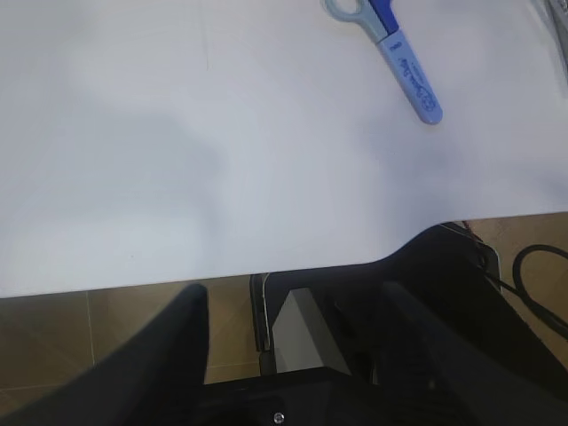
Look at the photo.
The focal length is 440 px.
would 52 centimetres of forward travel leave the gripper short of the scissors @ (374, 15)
no

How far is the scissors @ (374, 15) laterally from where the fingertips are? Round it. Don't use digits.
right six centimetres

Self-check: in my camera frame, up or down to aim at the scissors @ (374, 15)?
up

